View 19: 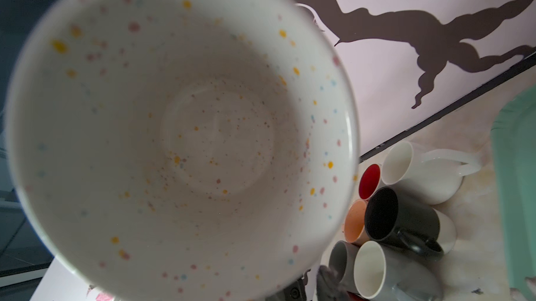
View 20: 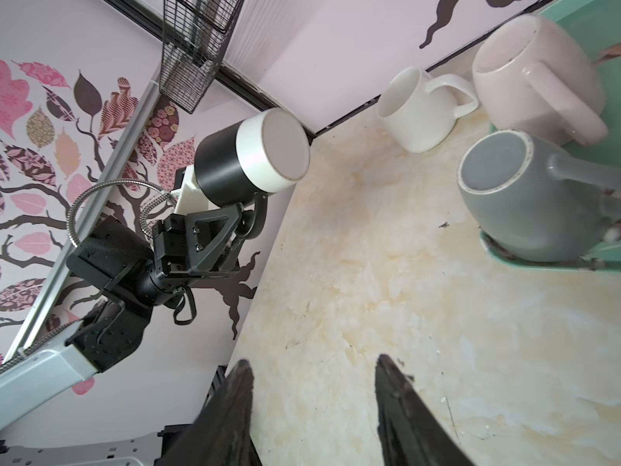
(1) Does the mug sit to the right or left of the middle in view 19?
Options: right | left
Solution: right
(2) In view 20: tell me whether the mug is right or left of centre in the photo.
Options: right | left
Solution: right
